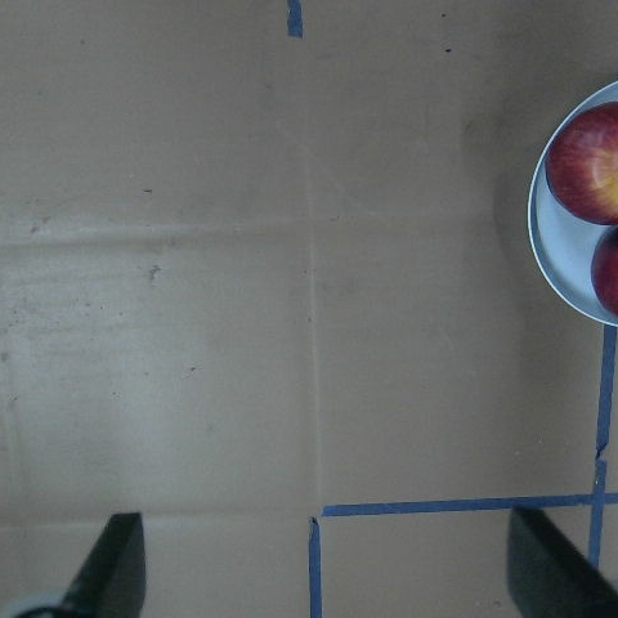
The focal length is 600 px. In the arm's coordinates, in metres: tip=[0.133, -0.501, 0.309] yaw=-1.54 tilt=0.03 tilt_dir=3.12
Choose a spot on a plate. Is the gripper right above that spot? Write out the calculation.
Plate: pixel (563, 238)
Going straight down, the gripper lands at: (297, 332)
Offset right in the image ≈ 0.196 m
Offset up in the image ≈ 0.068 m
Image right, in the arm's axes = (cos(yaw), sin(yaw)) = (cos(-1.54), sin(-1.54)) = (0.031, -1.000)
Image up, in the arm's axes = (-sin(yaw), cos(yaw)) = (1.000, 0.031)
Move = offset right × image right + offset up × image up = 0.196 × (0.031, -1.000) + 0.068 × (1.000, 0.031) = (0.074, -0.194) m
Target = tip + move = (0.133, -0.501) + (0.074, -0.194) = (0.207, -0.695) m
Length of the move = √(0.074² + (-0.194)²) = 0.208 m
Lined up (within 0.02 m)? 0.208 ≥ 0.02, so no
